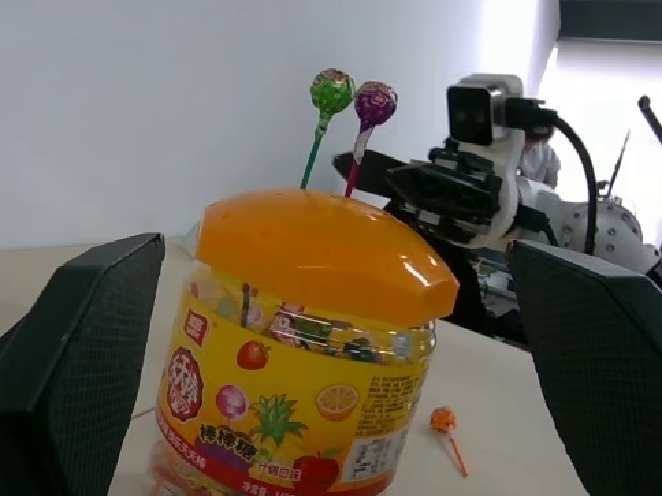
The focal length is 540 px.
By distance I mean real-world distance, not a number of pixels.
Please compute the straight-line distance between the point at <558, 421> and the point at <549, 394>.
~4 millimeters
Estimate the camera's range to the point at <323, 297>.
211 millimeters, roughly.
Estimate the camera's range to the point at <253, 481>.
Looks like 220 millimeters.
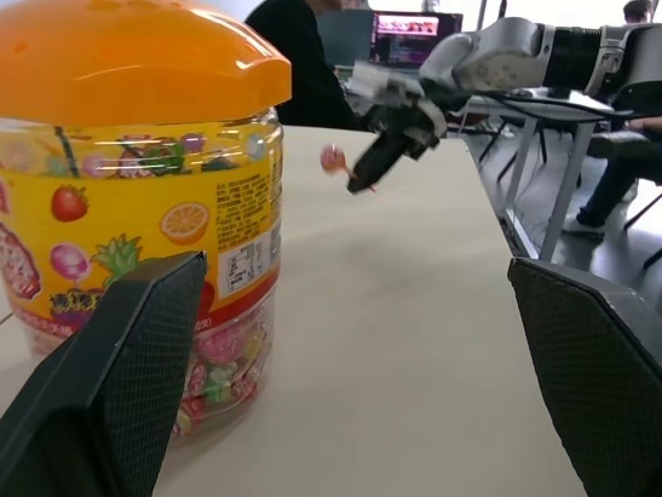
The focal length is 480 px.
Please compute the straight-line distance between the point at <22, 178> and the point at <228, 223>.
~68 millimeters
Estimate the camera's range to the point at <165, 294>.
77 millimeters, roughly.
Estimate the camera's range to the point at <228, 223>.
Looks like 180 millimeters.
